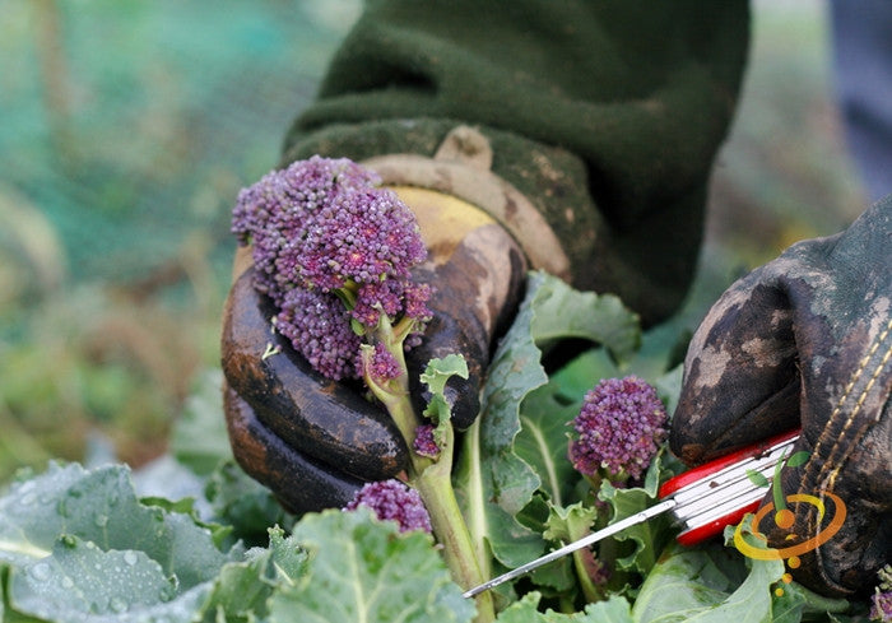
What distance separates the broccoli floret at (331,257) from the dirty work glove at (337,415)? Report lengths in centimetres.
Roughly 5.1 centimetres.
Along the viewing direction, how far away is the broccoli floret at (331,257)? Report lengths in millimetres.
Roughly 413 millimetres.
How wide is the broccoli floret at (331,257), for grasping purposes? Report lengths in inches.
Roughly 2.1 inches.
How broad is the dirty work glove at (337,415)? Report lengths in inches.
Roughly 4.5 inches.
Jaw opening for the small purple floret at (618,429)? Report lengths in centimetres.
Roughly 3.4 centimetres.
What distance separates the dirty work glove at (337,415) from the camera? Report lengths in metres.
Roughly 0.429 metres.
